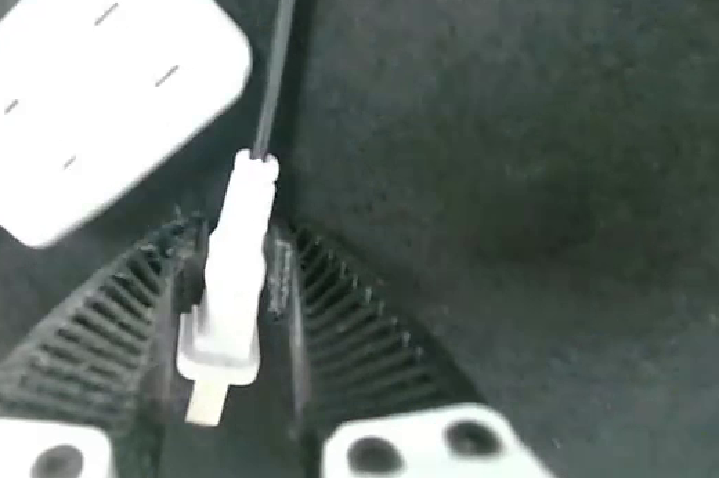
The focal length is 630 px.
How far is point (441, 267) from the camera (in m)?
0.121
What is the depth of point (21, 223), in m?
0.106
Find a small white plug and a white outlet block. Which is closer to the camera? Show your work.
Small white plug: pixel (217, 352), depth: about 11.6 cm
White outlet block: pixel (116, 58), depth: about 9.5 cm
Compare the depths: 9.5 < 11.6
Closer to the camera: white outlet block
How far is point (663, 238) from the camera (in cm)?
11.5
